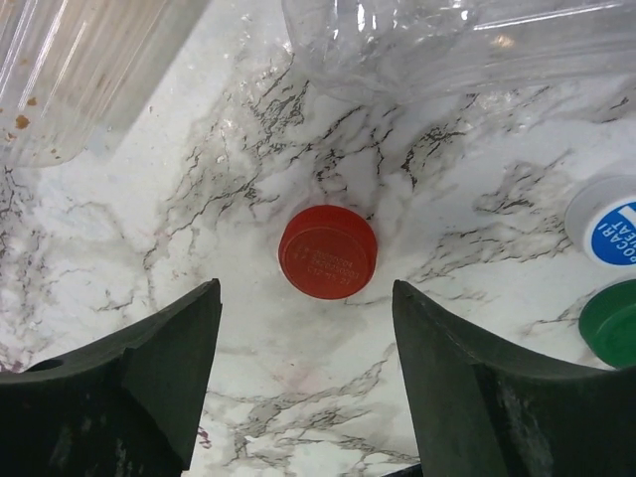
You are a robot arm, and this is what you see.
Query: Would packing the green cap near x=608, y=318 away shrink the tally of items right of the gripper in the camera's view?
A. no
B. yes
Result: B
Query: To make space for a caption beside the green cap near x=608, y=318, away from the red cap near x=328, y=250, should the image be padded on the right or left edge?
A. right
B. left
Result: A
